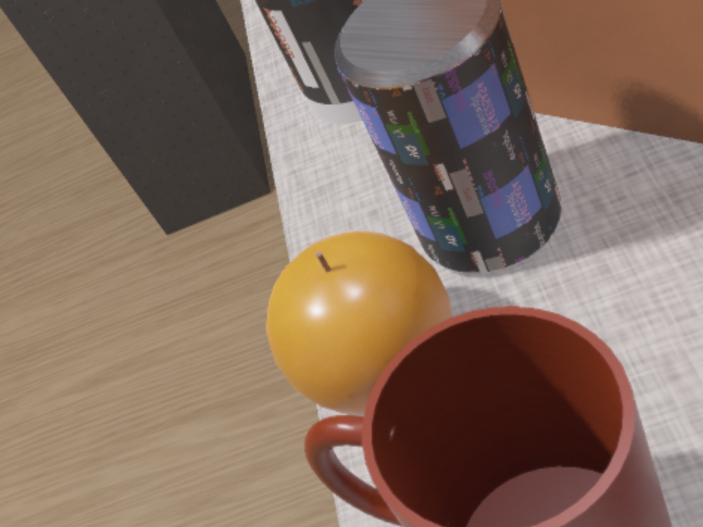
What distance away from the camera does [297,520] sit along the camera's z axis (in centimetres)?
137.0

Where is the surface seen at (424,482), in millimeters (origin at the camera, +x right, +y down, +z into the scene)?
(24, 74, 339)

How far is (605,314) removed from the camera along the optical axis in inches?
16.47

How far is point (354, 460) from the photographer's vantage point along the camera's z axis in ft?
1.357

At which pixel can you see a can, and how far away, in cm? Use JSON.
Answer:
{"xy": [451, 120], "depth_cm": 38.0}

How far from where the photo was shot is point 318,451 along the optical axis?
1.082 ft

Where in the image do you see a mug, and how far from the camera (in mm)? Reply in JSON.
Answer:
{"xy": [514, 462], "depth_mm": 374}

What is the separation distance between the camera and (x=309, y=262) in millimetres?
396

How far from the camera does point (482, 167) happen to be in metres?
0.401

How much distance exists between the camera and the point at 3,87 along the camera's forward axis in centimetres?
246.3

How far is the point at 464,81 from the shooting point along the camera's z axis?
0.370m

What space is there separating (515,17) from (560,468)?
0.671ft

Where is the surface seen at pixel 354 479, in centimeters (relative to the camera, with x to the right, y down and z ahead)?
(0.1, 7.7, 35.6)
